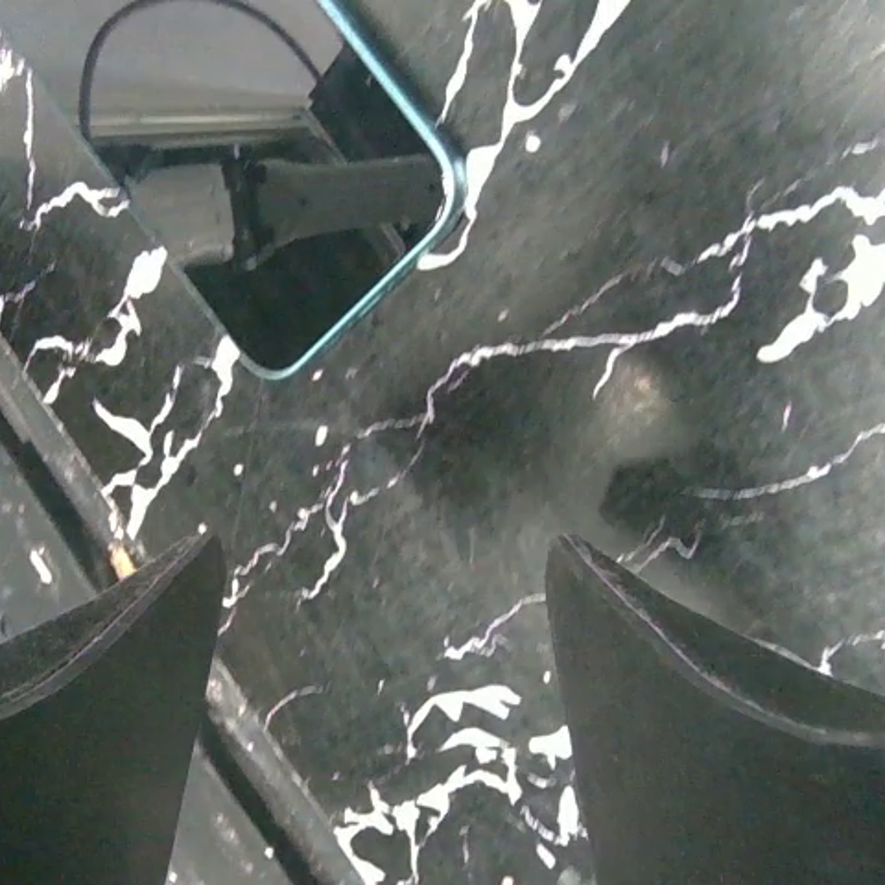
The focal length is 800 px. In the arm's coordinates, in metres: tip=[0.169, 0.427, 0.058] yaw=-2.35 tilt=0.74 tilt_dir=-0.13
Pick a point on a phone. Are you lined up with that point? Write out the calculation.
Phone: pixel (262, 133)
Going straight down, the gripper lands at: (469, 494)
Gap right in the picture ≈ -0.049 m
Gap up in the picture ≈ 0.078 m
Picture right, in the arm's axes = (cos(yaw), sin(yaw)) = (cos(-2.35), sin(-2.35)) = (-0.703, -0.711)
Picture up, in the arm's axes = (-sin(yaw), cos(yaw)) = (0.711, -0.703)
Move = gap right × picture right + gap up × picture up = -0.049 × (-0.703, -0.711) + 0.078 × (0.711, -0.703) = (0.090, -0.020) m
New position = tip + move = (0.169, 0.427) + (0.090, -0.020) = (0.259, 0.407) m
Length of the move = √(0.090² + (-0.020)²) = 0.092 m
Lined up (within 0.02 m)? 0.092 ≥ 0.02, so no
